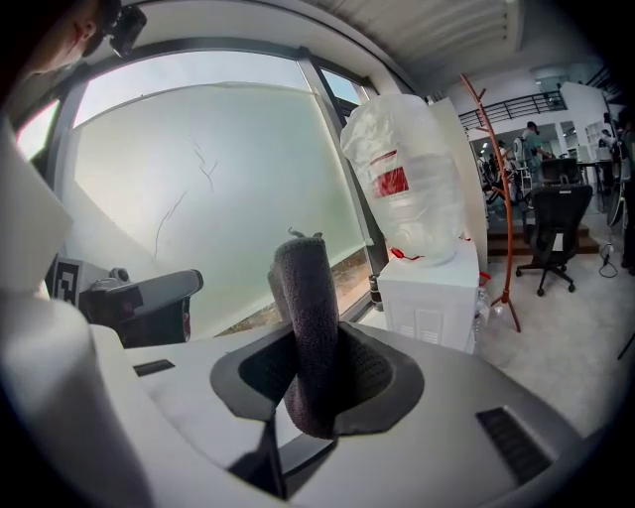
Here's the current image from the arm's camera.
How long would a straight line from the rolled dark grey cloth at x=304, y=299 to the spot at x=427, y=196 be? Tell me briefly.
approx 14.4 inches

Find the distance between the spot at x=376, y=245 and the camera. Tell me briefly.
Looks like 40.1 inches.

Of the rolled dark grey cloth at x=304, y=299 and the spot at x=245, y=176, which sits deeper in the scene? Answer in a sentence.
My answer is the spot at x=245, y=176.

